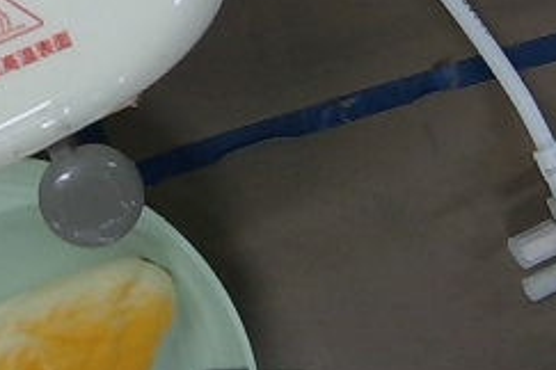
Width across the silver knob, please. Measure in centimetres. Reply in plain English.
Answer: The physical width of the silver knob comes out to 2.4 centimetres.
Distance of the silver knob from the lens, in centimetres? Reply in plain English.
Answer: The range from the camera to the silver knob is 24.8 centimetres.
